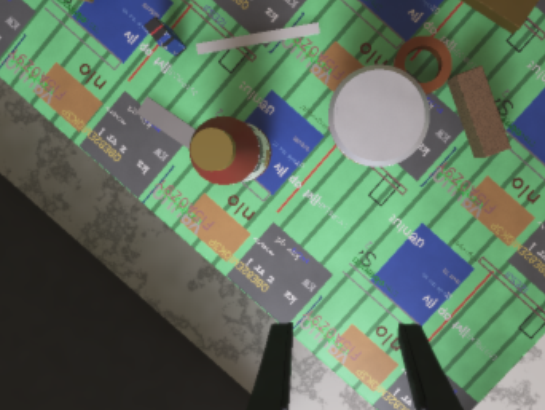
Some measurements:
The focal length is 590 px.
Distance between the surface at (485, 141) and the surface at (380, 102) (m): 0.115
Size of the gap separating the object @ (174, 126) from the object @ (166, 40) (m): 0.045
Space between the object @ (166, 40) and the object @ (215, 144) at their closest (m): 0.080
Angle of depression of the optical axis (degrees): 82
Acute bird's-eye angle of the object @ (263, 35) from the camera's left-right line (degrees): 9
